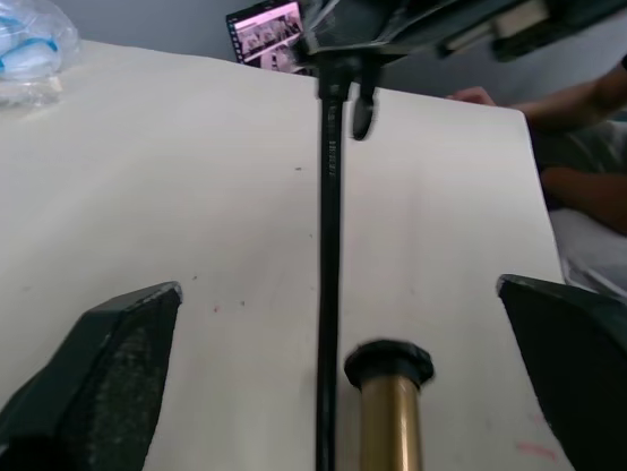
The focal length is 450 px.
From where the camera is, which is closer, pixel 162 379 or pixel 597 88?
pixel 162 379

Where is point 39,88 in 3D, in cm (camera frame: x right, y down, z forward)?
(-31.0, -16.6, 49.5)

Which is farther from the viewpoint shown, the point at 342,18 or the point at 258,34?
the point at 258,34

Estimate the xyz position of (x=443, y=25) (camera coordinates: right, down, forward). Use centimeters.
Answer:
(2.9, -4.7, 10.1)

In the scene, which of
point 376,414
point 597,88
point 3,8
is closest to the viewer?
point 376,414

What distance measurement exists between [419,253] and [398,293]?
0.162 feet

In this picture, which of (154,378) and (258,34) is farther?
(258,34)

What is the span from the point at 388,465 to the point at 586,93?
944mm

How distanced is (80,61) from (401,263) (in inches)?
21.57

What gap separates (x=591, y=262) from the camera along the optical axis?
0.773m

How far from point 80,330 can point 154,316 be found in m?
0.016

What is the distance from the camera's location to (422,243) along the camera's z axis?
346mm

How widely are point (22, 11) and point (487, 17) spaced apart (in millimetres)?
640

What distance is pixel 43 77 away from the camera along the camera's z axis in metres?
0.535

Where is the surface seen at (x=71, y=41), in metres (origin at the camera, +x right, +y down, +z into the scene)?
(-0.328, -0.264, 0.598)

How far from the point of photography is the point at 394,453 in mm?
192

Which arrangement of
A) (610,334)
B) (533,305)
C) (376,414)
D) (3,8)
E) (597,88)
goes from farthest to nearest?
(597,88) > (3,8) > (376,414) > (533,305) > (610,334)

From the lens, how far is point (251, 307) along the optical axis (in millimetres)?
278

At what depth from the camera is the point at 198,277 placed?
0.973 feet

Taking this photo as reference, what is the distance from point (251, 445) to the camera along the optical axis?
0.688 feet

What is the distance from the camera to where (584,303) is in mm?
76

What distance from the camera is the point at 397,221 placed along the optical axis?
0.366 metres

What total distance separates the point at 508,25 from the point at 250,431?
19.6cm
